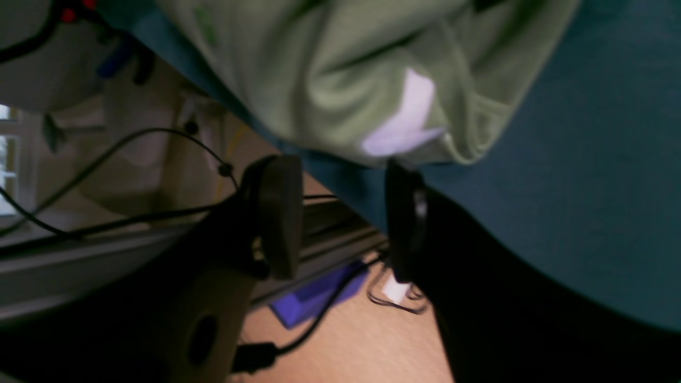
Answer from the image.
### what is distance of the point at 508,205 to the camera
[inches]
About 4.4 in.

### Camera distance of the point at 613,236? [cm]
Looks like 9.5 cm.

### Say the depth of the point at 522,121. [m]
Depth: 0.106 m.

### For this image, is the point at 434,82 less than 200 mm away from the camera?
Yes.

